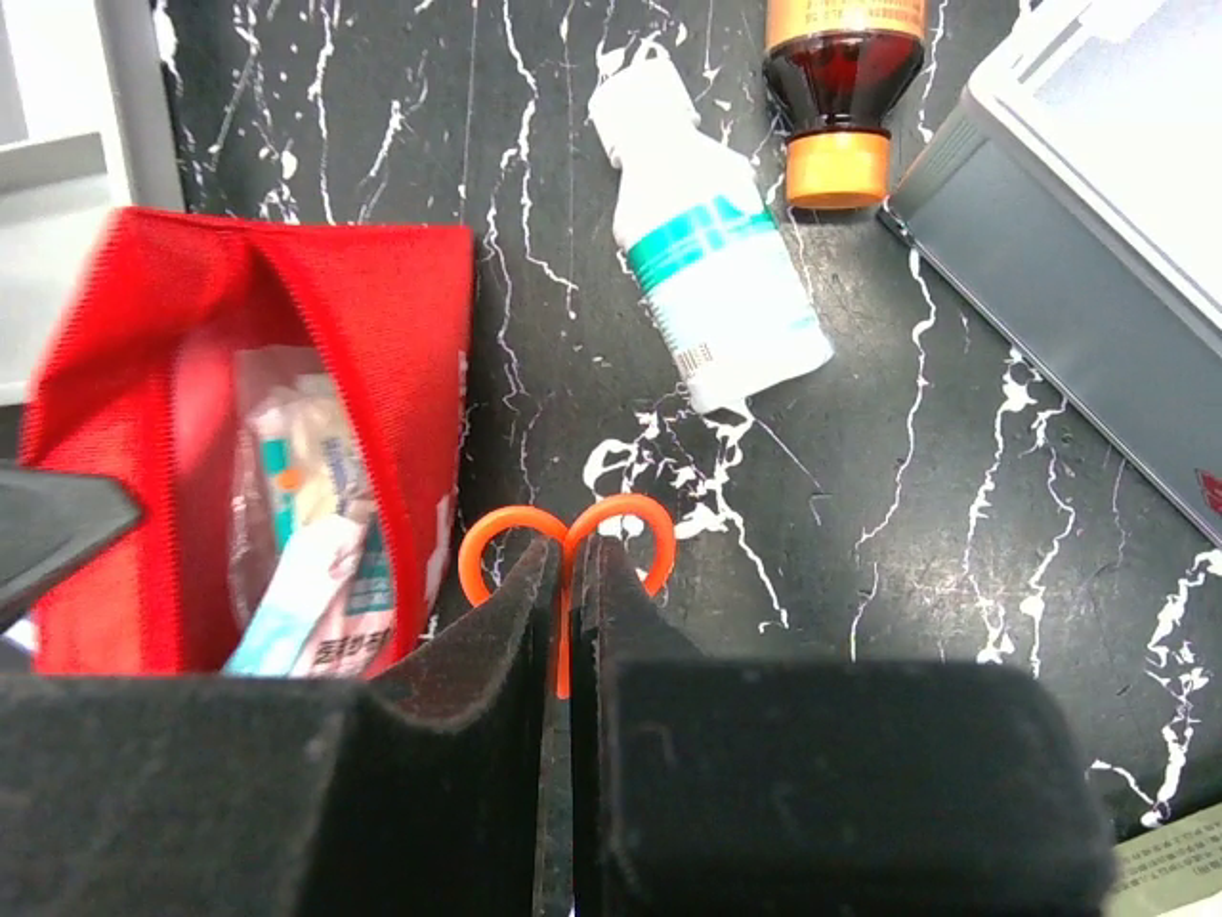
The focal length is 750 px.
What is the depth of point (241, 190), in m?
0.281
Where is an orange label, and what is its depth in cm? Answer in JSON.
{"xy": [783, 29], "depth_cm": 20.5}
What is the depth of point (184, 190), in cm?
28.6
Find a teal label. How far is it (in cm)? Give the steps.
Pixel: (684, 239)
Edge pixels: (632, 269), (747, 213)
Apparent size = sqrt((747 - 632)**2 + (269 - 213)**2) = 128 px
Real size ~ 3.6 cm
Distance from the camera = focal length * real size / apparent size = 750 * 3.6 / 128 = 21.1 cm
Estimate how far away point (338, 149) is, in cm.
27.1
